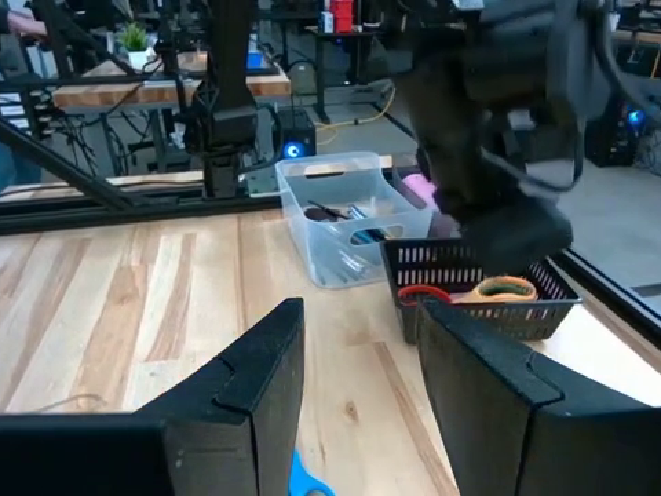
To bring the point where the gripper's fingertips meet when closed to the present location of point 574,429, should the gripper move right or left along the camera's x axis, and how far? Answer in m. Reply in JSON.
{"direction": "right", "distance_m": 0.020}

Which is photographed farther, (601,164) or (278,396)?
(601,164)

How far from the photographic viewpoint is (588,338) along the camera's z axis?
0.402m

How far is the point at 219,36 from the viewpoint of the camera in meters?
0.495

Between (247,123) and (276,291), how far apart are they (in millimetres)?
229

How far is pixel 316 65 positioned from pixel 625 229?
3.231m

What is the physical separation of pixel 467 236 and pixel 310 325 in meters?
0.179

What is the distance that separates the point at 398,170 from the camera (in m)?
0.618

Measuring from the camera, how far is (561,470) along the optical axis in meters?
0.056

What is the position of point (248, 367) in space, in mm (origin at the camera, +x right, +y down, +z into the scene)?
(-13, 19, 71)

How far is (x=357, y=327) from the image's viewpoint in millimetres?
425

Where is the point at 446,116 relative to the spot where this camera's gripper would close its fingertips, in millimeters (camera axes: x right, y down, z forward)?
(69, -108, 195)

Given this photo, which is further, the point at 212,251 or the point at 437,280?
the point at 212,251

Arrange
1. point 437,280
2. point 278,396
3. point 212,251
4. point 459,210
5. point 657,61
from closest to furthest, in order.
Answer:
1. point 278,396
2. point 459,210
3. point 437,280
4. point 212,251
5. point 657,61

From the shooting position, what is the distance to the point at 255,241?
0.567 meters

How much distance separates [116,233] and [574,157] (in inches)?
21.31

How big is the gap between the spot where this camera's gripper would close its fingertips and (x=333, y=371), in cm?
28.0

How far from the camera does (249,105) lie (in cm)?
56.3

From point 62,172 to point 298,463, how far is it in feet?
1.581

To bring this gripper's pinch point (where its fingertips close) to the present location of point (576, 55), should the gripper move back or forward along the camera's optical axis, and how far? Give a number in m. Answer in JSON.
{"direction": "forward", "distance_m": 0.133}

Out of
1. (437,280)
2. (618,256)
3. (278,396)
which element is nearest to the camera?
(278,396)

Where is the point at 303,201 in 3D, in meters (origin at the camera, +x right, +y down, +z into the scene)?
(-0.036, -0.062, 0.602)

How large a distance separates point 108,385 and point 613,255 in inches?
95.62

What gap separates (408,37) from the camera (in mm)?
292

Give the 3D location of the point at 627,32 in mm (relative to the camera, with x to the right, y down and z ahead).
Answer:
(2223, -1615, 3309)

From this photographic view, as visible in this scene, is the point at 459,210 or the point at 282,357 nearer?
the point at 282,357

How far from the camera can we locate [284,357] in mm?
78
